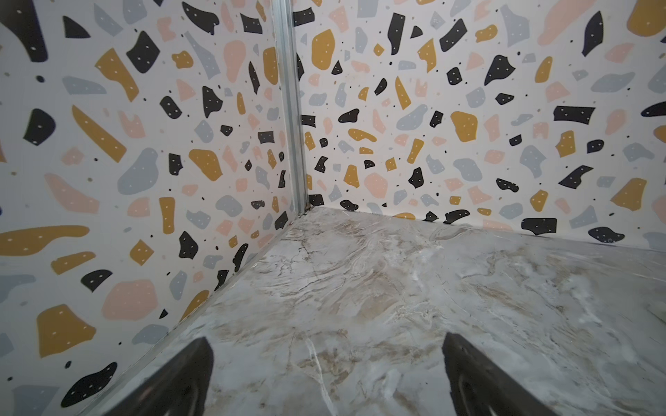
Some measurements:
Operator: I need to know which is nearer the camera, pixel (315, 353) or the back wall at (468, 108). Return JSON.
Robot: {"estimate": "pixel (315, 353)"}
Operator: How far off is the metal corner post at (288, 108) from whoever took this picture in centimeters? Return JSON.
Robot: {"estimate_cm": 54.5}
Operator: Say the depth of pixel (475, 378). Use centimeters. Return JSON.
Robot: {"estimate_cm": 7.2}
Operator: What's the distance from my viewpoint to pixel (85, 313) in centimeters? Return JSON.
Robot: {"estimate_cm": 25.8}
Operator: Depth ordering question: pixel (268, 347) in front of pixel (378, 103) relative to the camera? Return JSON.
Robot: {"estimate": true}
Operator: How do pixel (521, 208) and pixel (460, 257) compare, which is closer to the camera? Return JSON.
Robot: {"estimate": "pixel (460, 257)"}
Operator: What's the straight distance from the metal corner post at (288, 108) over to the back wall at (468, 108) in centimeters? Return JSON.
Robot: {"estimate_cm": 37.5}
